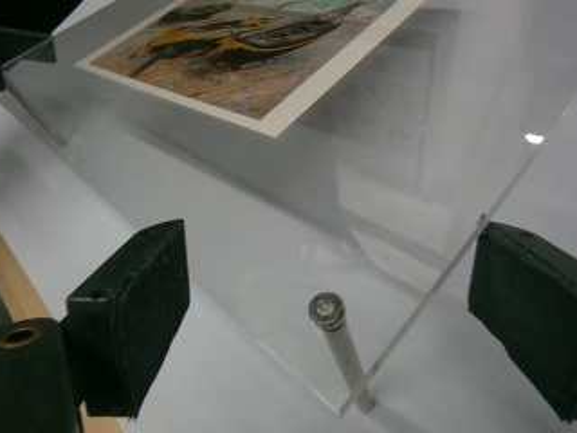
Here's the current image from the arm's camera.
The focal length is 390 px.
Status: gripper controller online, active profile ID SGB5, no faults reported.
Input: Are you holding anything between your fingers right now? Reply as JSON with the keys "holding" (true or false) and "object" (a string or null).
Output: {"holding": false, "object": null}
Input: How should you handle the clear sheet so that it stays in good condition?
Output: Grip it gently by its edges and avoid dragging anything hard across it, since clear sheets scratch easily.
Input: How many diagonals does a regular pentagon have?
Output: A regular pentagon has five diagonals.
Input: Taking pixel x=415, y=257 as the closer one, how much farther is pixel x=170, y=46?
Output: 67 mm.
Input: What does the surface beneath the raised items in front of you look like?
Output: It is a plain, smooth surface in a white or pale grey colour.
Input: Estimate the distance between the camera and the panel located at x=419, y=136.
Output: 171 mm.
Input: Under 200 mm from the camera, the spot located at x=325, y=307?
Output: Yep.
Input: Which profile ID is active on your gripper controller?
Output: The active profile ID is SGB5.
